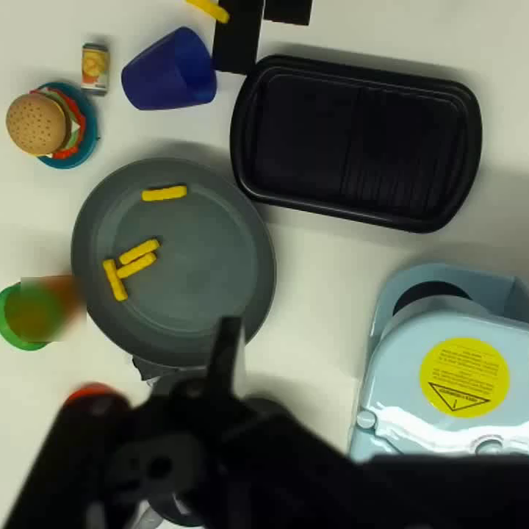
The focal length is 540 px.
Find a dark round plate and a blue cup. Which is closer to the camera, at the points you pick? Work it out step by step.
Dark round plate: pixel (207, 281), depth ≈ 65.7 cm
Blue cup: pixel (167, 78), depth ≈ 53.7 cm
Depths: 53.7 < 65.7
Closer: blue cup
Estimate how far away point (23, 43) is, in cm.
62.2
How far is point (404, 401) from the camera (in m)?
0.422
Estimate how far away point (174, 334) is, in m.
0.678
